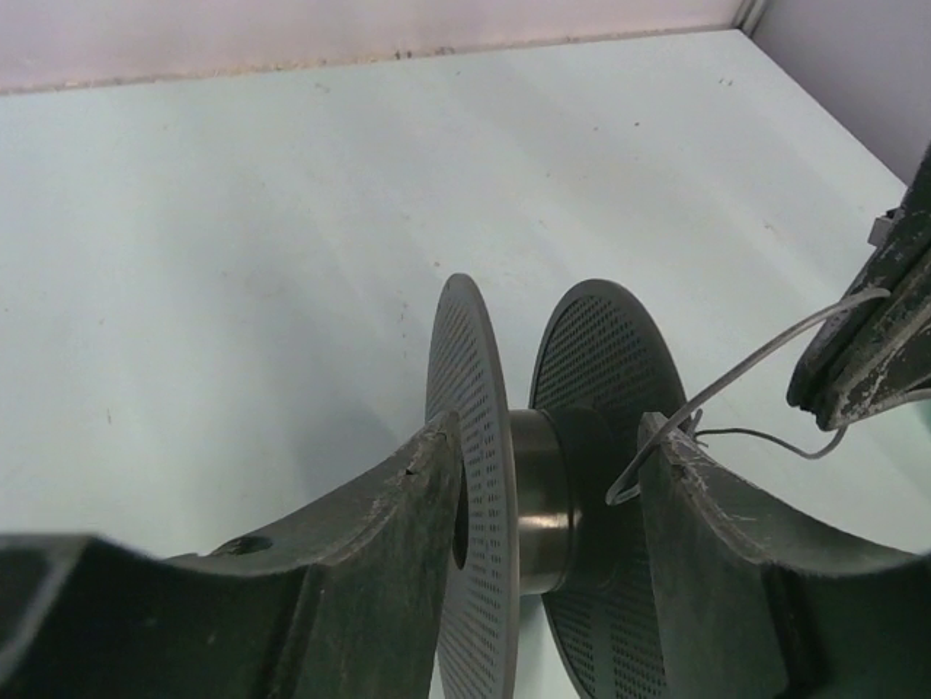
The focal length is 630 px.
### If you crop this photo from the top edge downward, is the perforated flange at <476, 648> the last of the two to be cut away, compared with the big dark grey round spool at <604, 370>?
yes

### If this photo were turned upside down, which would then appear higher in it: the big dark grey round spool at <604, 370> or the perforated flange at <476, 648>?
the perforated flange

